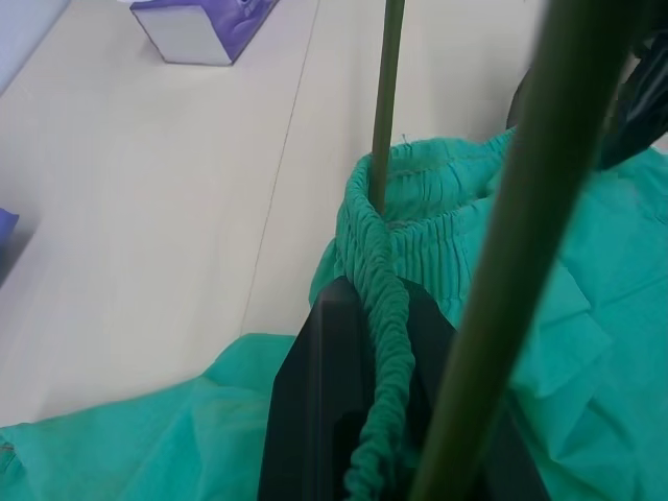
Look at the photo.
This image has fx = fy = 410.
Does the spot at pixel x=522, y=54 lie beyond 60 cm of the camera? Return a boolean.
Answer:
False
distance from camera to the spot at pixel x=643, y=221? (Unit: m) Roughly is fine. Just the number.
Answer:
0.16
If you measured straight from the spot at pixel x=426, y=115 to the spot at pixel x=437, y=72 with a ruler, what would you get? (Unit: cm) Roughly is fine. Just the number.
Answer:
4
